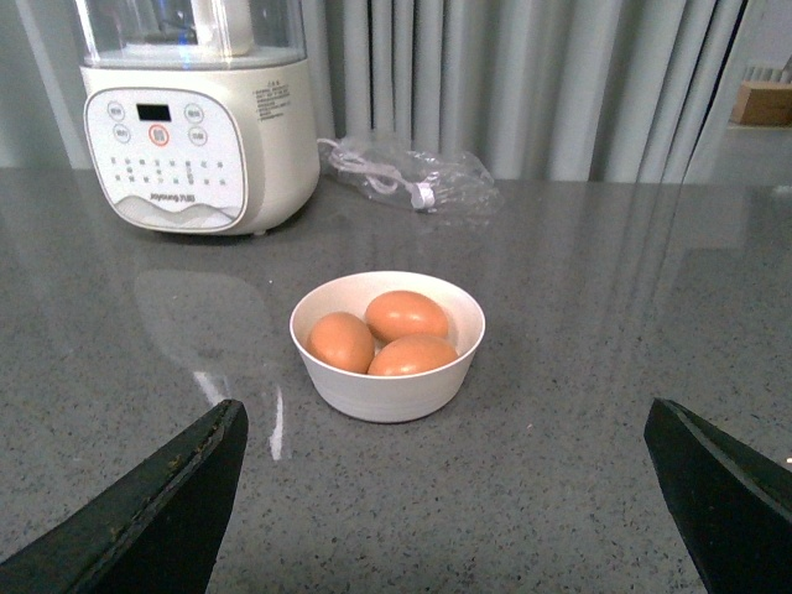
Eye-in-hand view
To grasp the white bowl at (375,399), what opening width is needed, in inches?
4.3 inches
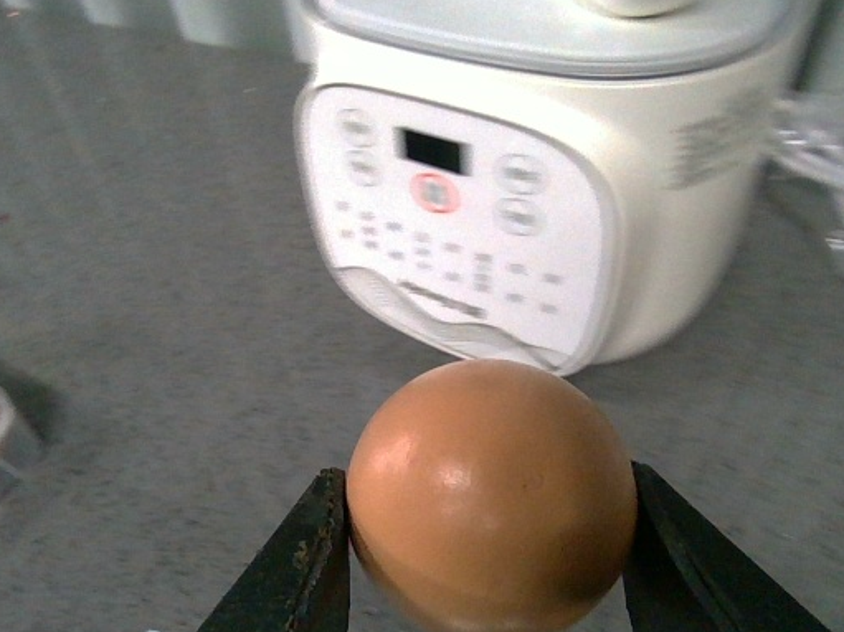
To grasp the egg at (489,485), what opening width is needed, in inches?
1.5 inches
